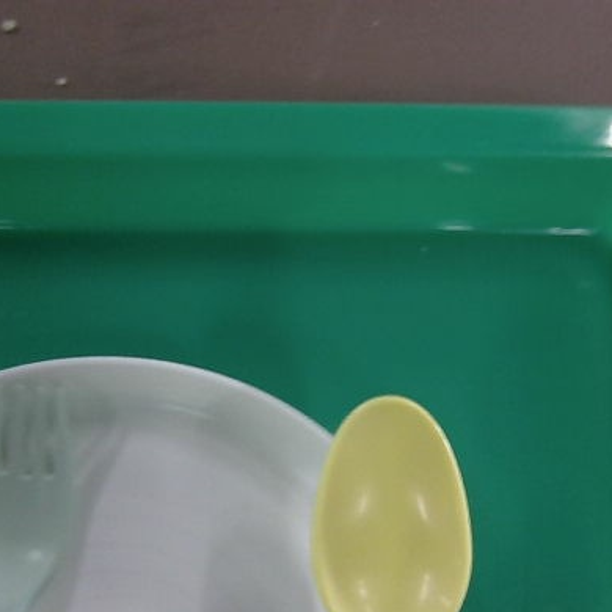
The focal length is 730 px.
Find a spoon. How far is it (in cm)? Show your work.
Location: (393, 526)
Edges: (314, 574), (468, 574)
Size in pixels = 468 - 314 = 154 px
Physical size ≈ 3.0 cm
Distance from the camera = focal length * physical size / size in pixels = 730 * 3.0 / 154 = 14.2 cm
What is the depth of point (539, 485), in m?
0.202
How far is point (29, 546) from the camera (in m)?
0.183
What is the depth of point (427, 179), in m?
0.181
